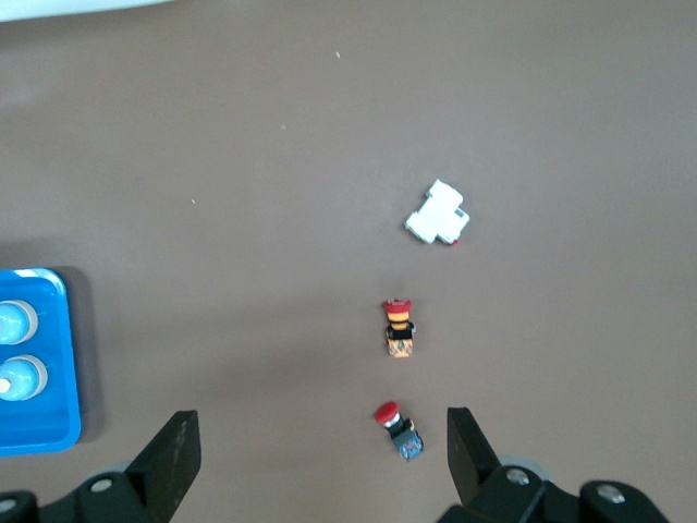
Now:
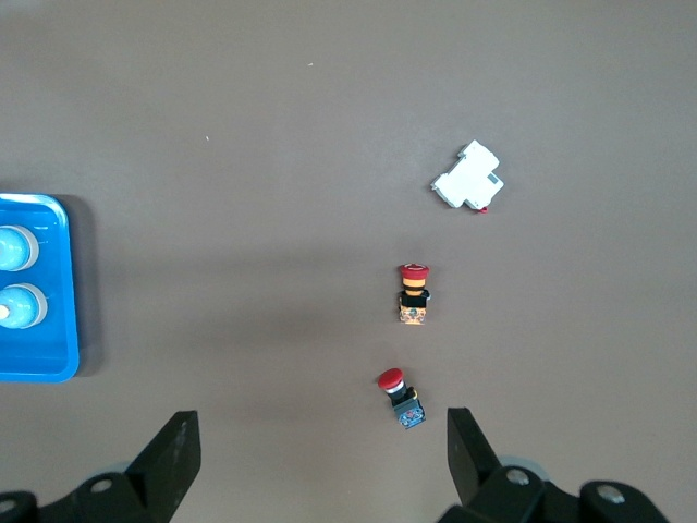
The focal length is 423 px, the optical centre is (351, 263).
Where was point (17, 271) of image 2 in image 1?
[18, 344]
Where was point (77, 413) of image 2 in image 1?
[81, 481]
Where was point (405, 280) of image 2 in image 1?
[390, 315]
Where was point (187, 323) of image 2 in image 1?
[186, 377]
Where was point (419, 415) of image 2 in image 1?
[418, 446]
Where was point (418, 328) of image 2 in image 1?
[407, 360]
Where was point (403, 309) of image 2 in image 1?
[391, 343]
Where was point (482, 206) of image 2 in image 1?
[453, 239]
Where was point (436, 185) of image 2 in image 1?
[408, 224]
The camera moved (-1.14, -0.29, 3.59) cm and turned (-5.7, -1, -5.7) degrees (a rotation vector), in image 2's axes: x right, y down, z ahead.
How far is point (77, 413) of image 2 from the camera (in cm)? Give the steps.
Same point in image 1: (81, 481)
Lens distortion: small
Without the rotation = (81, 481) rotated by (5.7, 1, 5.7) degrees = (85, 403)
Shift in y = 403 - 413 = -10 px
Pixels from centre = 403 - 263 = 140 px
Depth = (focal length * move down - pixels from centre * move ahead) / shift = (423 * (-0.29) - 140 * 3.59) / (-10) = (-122.67 - 502.6) / (-10) = -625.27 / (-10) = 62.5 cm
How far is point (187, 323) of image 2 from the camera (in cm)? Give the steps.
Same point in image 1: (186, 377)
Lens distortion: small
Without the rotation = (186, 377) rotated by (5.7, 1, 5.7) degrees = (189, 316)
Shift in y = 316 - 323 = -7 px, too small to triangulate
Depth ≈ 60.3 cm
